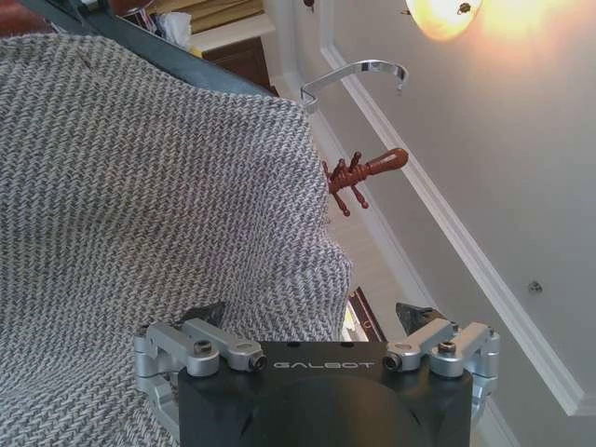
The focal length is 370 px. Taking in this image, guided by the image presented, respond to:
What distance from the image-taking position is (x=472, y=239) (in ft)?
9.152

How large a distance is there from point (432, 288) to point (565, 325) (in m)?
1.350

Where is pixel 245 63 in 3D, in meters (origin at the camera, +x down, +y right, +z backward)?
(-2.191, -0.650, -4.896)

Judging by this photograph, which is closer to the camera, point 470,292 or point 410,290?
point 470,292

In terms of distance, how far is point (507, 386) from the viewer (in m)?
2.817

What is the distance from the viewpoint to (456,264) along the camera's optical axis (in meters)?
2.904

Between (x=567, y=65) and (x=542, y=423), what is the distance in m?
2.366

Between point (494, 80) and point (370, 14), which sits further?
point (370, 14)

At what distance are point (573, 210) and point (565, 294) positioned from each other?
55.6 cm

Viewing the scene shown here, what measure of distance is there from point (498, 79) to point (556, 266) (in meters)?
1.119

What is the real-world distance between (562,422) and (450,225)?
1.469 meters

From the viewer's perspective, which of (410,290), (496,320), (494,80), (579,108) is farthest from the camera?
(410,290)

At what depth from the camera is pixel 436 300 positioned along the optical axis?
11.532 feet

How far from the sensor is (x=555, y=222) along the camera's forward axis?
1.983m

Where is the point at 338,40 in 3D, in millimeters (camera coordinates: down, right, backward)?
(-1962, 472, -3829)

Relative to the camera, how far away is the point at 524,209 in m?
2.162

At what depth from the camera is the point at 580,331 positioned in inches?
82.18

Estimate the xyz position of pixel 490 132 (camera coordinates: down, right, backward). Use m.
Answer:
(-0.573, 1.199, -2.212)

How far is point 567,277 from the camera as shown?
2034 millimetres

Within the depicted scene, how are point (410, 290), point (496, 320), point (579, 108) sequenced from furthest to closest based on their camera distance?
point (410, 290) → point (496, 320) → point (579, 108)

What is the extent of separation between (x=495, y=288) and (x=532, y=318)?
290mm

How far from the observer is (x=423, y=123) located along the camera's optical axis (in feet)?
9.425

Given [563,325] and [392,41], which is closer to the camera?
[563,325]
